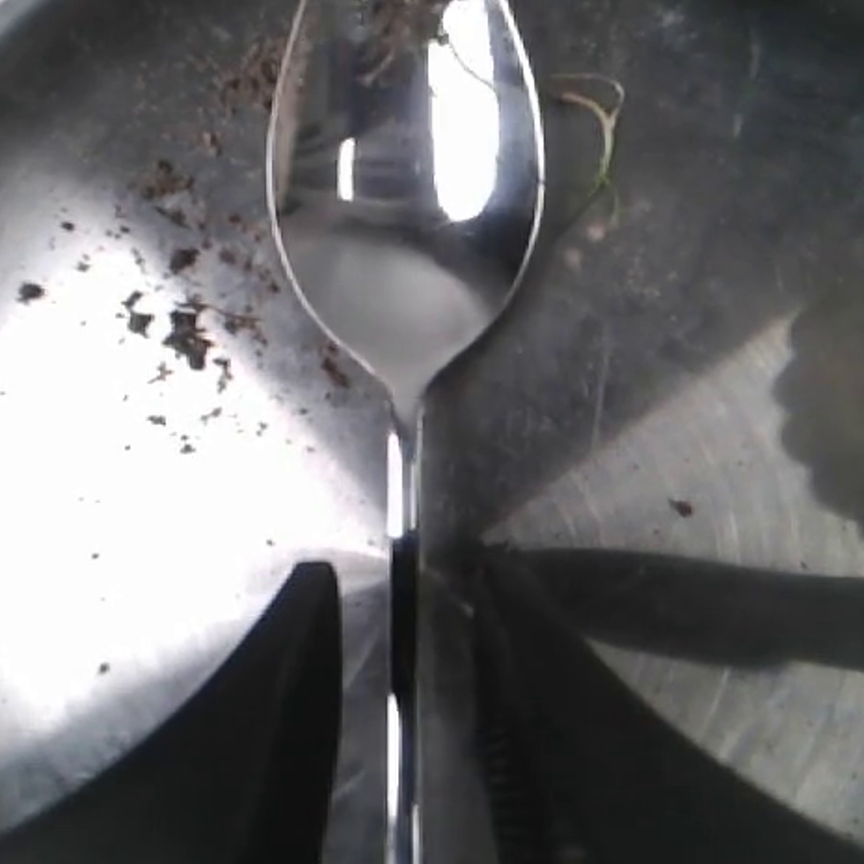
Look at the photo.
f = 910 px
Alignment to the steel spoon, two components please: lateral and vertical.
(A) 0.0 centimeters to the left, 5.8 centimeters down
(B) 0.0 centimeters to the left, 5.8 centimeters up
=> (B)
